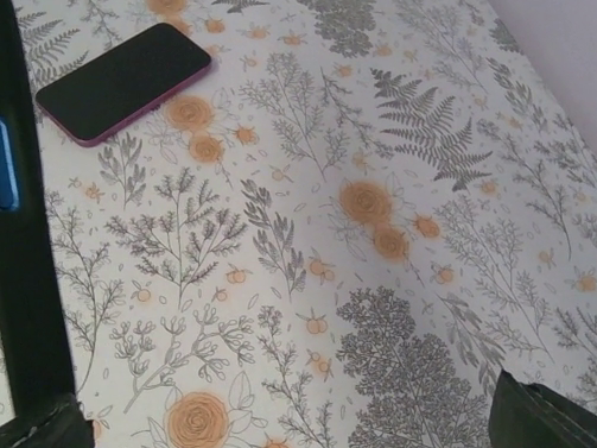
> The case at pixel (124, 81): left or right of the hand?
Left.
> Tell me how much farther the gripper must advance to line up with the case at pixel (124, 81).
~38.1 centimeters.
